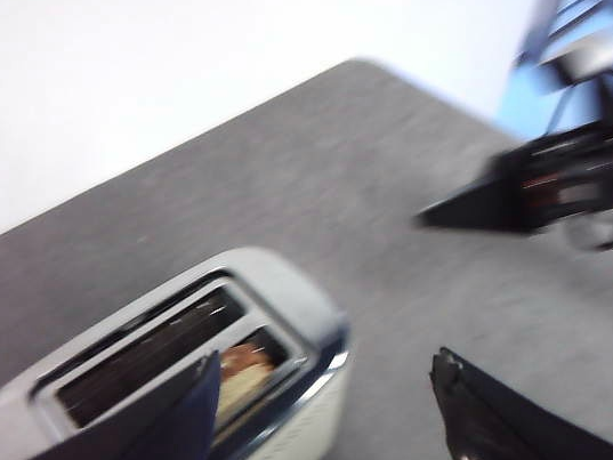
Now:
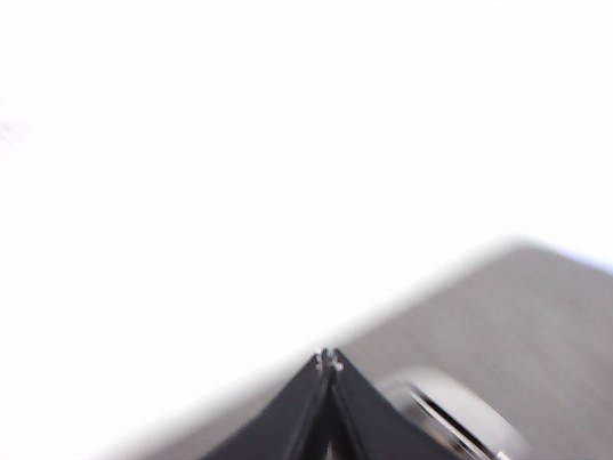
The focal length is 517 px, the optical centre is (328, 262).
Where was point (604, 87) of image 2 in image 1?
out of view
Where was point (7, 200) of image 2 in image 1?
out of view
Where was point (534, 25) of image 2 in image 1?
out of view
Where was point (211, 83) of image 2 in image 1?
out of view
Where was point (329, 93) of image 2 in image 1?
out of view
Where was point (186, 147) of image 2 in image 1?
out of view
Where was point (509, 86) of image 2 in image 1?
out of view
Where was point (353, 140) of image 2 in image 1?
out of view
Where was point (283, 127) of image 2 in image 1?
out of view
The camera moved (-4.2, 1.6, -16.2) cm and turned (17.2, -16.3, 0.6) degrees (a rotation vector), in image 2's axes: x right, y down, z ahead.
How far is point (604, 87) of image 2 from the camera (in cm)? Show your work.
Same point in image 1: out of view, so can't triangulate
Depth by eye ≈ 99.3 cm
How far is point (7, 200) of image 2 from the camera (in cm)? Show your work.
Same point in image 1: out of view, so can't triangulate
Depth by eye ≈ 61.6 cm
